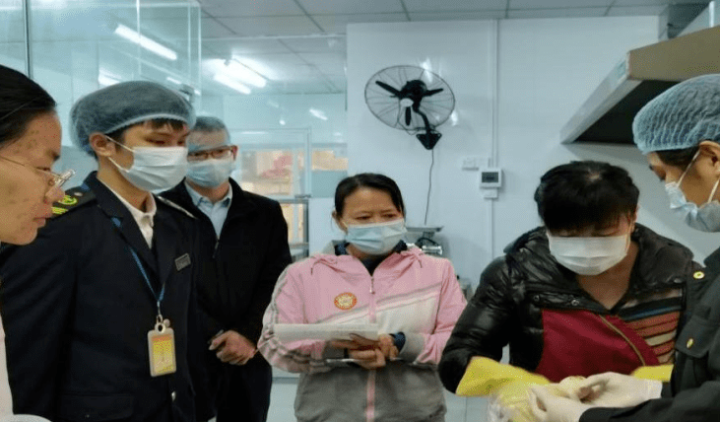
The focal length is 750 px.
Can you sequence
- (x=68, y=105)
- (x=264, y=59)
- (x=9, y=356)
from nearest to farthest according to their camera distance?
(x=9, y=356) < (x=68, y=105) < (x=264, y=59)

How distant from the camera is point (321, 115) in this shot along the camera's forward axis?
8.90m

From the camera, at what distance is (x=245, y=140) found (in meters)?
8.76

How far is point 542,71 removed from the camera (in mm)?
5317

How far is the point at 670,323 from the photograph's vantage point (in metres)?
1.62

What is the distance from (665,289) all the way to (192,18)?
12.7 ft

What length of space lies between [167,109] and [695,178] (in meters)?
1.24

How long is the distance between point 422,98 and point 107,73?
7.20ft

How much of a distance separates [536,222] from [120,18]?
10.0 ft

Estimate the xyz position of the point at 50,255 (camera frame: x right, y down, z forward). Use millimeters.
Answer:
(-622, 91, 1514)

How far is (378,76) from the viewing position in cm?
513

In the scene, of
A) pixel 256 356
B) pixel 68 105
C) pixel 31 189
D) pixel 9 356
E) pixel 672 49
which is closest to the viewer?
pixel 31 189

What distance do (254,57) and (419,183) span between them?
2.38 m

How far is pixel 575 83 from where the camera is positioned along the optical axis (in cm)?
528

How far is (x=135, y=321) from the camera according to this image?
5.15 ft

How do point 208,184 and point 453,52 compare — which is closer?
point 208,184

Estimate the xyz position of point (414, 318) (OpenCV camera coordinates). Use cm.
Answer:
(14, 29, 197)

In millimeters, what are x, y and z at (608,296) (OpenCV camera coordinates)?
(571, 196, 1695)

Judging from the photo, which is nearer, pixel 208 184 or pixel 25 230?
pixel 25 230

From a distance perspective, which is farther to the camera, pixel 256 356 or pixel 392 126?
pixel 392 126

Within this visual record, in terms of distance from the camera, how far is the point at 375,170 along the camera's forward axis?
544 cm

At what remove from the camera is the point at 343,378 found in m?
1.88

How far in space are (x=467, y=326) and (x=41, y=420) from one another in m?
1.05
